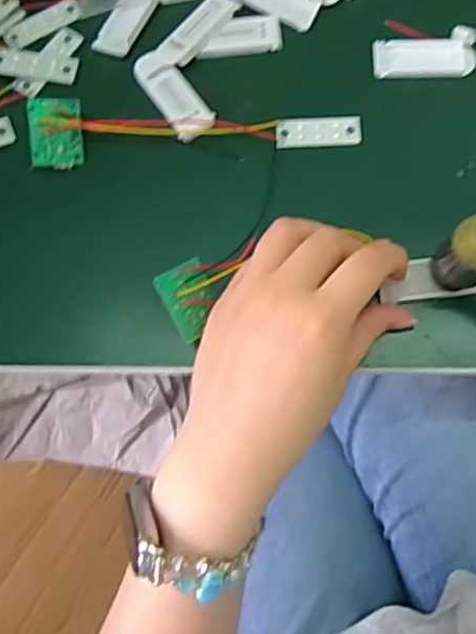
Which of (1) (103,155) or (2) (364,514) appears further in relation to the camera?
(2) (364,514)

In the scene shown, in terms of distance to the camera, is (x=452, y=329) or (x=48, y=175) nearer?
(x=452, y=329)

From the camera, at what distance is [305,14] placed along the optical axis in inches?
13.59

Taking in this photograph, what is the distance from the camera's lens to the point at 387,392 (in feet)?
1.423

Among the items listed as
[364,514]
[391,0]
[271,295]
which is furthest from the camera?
[364,514]

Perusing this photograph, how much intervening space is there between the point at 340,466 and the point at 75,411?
70.1cm

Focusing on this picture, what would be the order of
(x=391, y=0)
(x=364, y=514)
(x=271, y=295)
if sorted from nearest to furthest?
1. (x=271, y=295)
2. (x=391, y=0)
3. (x=364, y=514)

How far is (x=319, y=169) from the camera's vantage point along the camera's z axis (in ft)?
1.088

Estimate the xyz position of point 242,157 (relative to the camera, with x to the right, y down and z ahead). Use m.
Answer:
(0.003, -0.089, 0.338)

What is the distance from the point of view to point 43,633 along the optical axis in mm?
563

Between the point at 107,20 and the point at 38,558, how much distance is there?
0.491 m

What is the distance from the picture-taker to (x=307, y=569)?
449 millimetres

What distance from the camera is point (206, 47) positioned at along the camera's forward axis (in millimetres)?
344

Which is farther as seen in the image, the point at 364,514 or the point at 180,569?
the point at 364,514

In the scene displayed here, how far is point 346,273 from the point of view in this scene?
26.9 cm

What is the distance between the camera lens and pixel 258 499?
0.935 feet

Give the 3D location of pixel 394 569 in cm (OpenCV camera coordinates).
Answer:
(11.4, 17.8, 46.8)

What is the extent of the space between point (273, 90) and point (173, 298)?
0.439 feet

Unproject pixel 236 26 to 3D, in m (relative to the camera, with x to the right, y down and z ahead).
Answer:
(-0.001, -0.169, 0.345)

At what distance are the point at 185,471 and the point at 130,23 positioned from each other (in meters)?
0.249

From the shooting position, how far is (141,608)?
32.2cm

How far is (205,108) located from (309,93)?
6.0 cm

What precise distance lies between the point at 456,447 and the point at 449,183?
0.185 m
